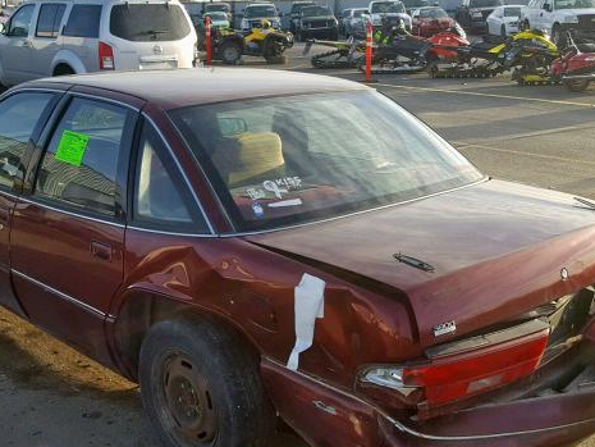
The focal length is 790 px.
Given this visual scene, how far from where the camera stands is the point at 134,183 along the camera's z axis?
334cm

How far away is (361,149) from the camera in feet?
11.9

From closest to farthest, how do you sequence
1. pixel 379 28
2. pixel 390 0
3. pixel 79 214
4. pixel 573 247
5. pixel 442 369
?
pixel 442 369 → pixel 573 247 → pixel 79 214 → pixel 379 28 → pixel 390 0

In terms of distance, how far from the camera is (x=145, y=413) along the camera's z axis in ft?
11.4

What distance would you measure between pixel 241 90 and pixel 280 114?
243 millimetres

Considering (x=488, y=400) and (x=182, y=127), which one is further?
(x=182, y=127)

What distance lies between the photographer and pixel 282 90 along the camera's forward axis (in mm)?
3767

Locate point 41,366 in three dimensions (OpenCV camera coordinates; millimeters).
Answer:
(-1403, 785, 4270)

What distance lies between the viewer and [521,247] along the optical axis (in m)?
2.78

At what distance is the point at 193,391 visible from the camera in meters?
3.10

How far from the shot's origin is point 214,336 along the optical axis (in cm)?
293

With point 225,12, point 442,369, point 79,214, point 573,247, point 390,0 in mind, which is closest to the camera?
point 442,369

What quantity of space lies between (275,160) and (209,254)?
2.00 feet

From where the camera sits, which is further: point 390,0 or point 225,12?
point 225,12

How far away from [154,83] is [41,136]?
2.08 feet

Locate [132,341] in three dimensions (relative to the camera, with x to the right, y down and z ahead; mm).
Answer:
(-727, 518, 3446)

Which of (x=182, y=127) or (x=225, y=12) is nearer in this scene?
(x=182, y=127)

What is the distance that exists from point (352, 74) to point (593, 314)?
19.0 metres

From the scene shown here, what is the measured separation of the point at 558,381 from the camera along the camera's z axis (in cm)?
285

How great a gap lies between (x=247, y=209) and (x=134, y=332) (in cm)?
81

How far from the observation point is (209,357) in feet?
9.54

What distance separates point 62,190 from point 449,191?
1798 millimetres

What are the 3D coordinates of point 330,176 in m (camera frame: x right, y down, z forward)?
(0.14, -0.20, 3.39)
